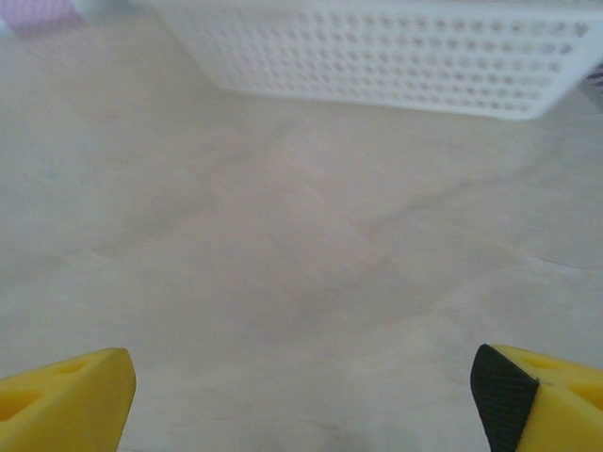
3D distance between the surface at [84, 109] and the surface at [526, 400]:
40.3 centimetres
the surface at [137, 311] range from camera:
23.6 centimetres
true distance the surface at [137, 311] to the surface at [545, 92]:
30.7 centimetres
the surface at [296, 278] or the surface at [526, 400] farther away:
The surface at [296, 278]
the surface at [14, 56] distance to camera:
41.8 centimetres
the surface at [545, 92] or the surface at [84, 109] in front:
The surface at [545, 92]
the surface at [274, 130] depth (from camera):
31.1 centimetres
